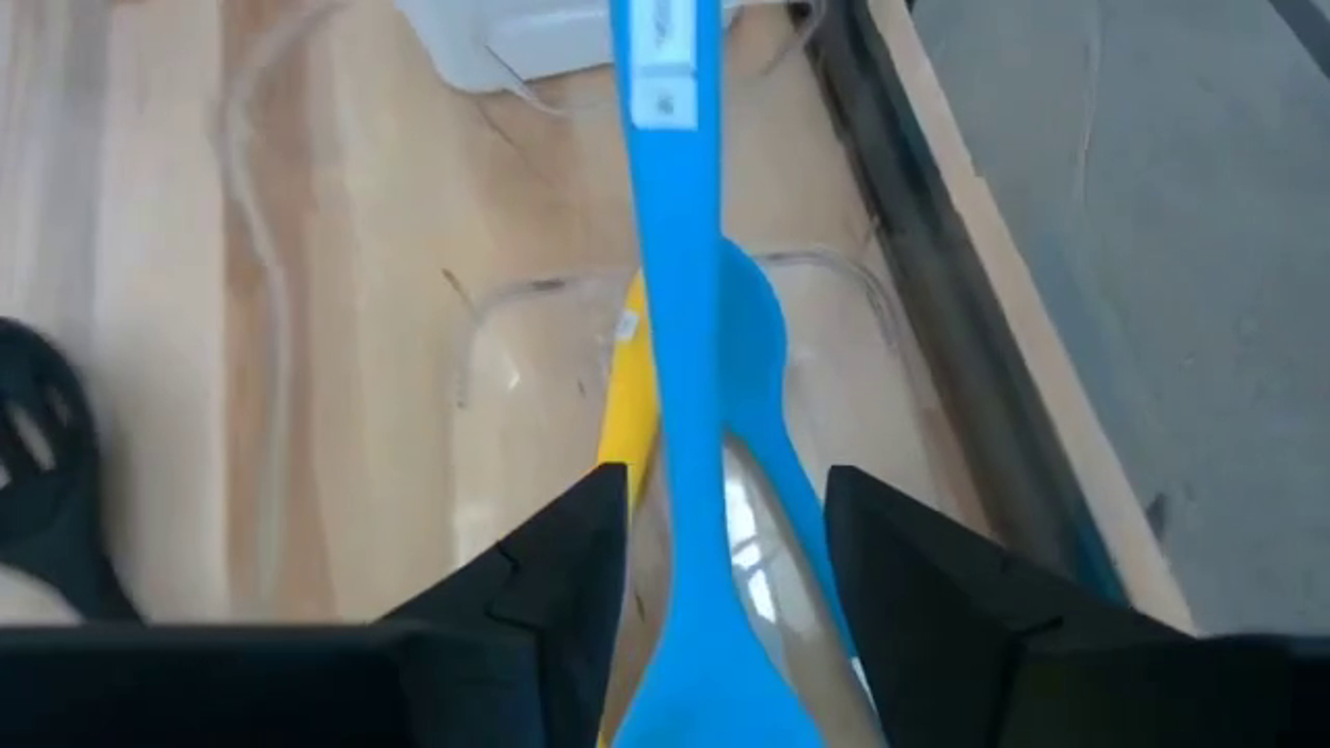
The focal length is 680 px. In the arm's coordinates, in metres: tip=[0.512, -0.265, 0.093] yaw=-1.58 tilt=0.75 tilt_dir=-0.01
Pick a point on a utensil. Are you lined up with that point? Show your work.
Utensil: pixel (52, 549)
Spot straight below the gripper: (703, 563)
Offset right in the image ≈ -0.185 m
Offset up in the image ≈ 0.002 m
Image right, in the arm's axes = (cos(yaw), sin(yaw)) = (cos(-1.58), sin(-1.58)) = (-0.009, -1.000)
Image up, in the arm's axes = (-sin(yaw), cos(yaw)) = (1.000, -0.009)
Move = offset right * image right + offset up * image up = -0.185 * (-0.009, -1.000) + 0.002 * (1.000, -0.009) = (0.004, 0.185) m
Target = tip + move = (0.512, -0.265) + (0.004, 0.185) = (0.516, -0.080) m
Length of the move = sqrt(0.004^2 + 0.185^2) = 0.185 m
Lined up (within 0.02 m)? 0.185 >= 0.02, so no
